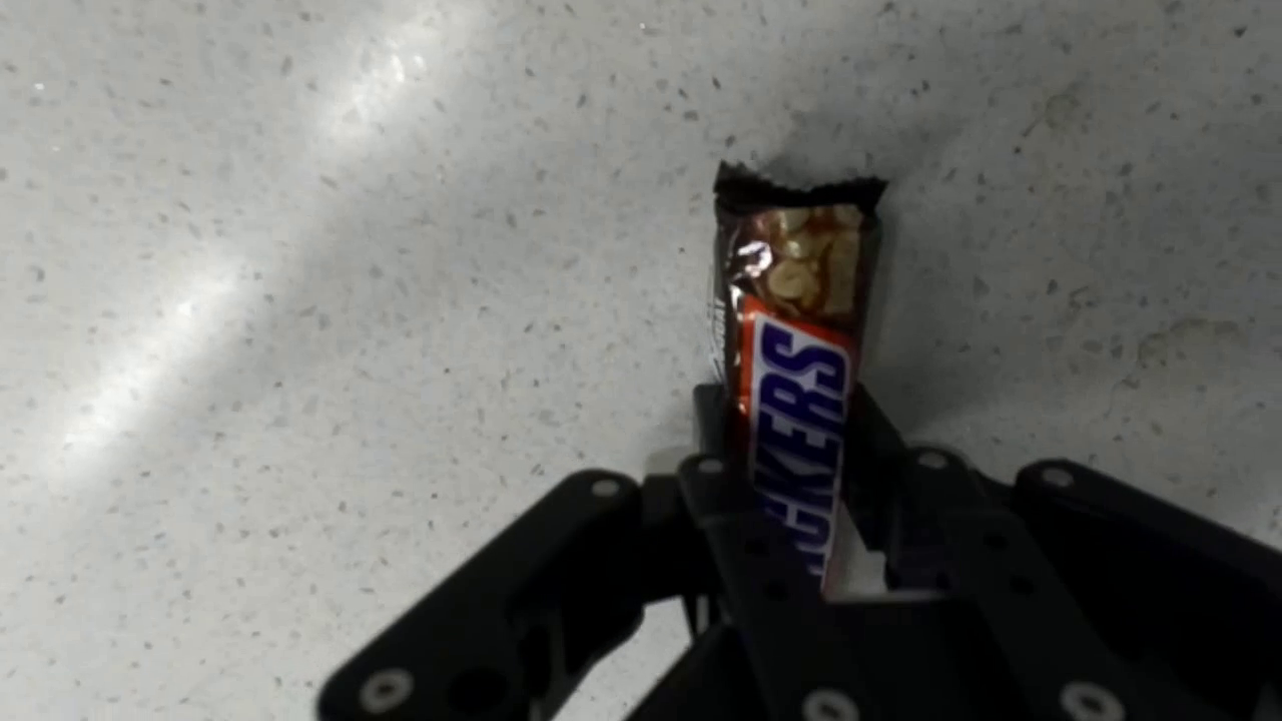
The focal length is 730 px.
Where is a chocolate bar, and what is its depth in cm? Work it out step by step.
Location: (798, 236)
Edges: (718, 364), (856, 378)
Size in pixels = √((856 − 718)² + (378 − 364)²) = 139 px
Physical size ≈ 2.7 cm
Distance from the camera = focal length × physical size / size in pixels = 730 × 2.7 / 139 = 14.2 cm
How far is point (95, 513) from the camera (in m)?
0.197
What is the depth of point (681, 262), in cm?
16.8
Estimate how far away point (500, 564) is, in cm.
10.1
